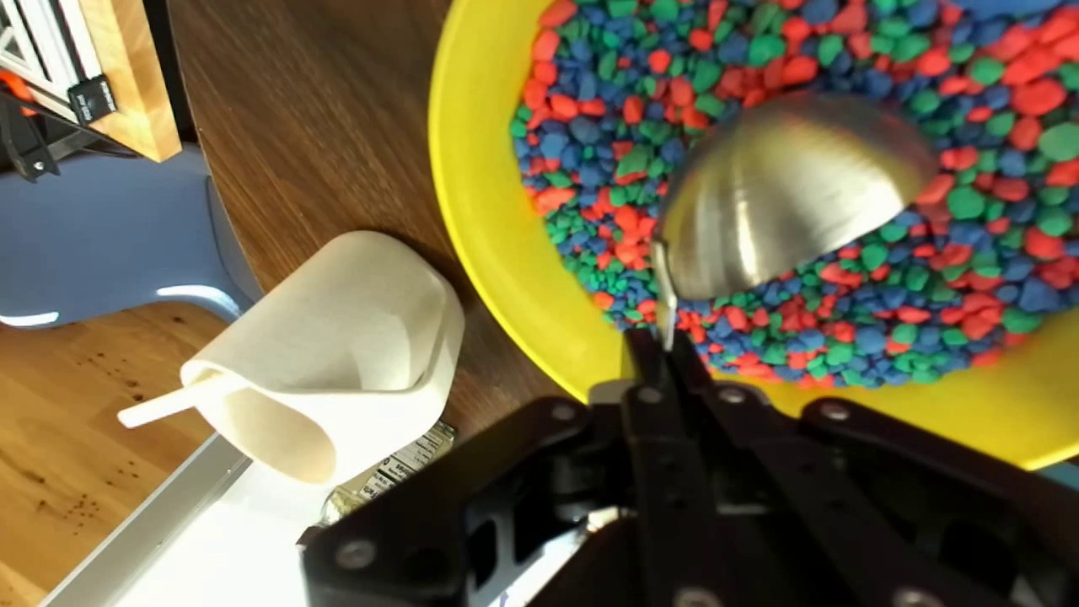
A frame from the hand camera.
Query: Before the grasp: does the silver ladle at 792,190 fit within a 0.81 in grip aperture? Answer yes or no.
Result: No.
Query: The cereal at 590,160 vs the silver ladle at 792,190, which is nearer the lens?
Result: Looks like the silver ladle.
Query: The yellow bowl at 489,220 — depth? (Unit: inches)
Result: That's 7.5 in.
